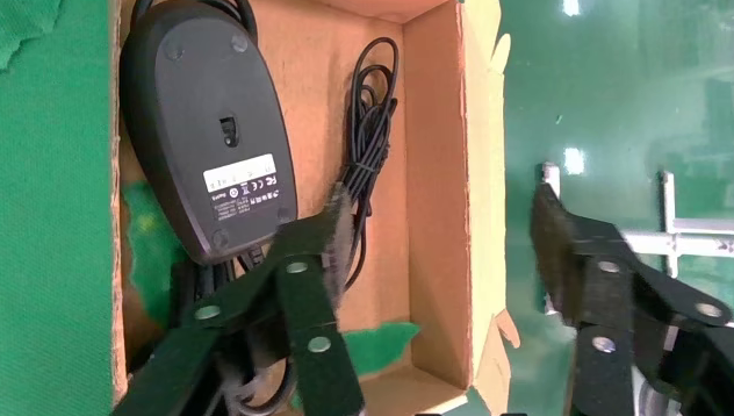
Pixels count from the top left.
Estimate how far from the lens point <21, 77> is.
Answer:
214 millimetres
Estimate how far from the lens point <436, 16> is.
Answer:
305 millimetres
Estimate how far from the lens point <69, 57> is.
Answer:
223 millimetres
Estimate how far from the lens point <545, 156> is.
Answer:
1536 millimetres
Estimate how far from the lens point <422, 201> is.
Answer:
324 millimetres
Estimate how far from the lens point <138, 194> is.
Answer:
239 millimetres
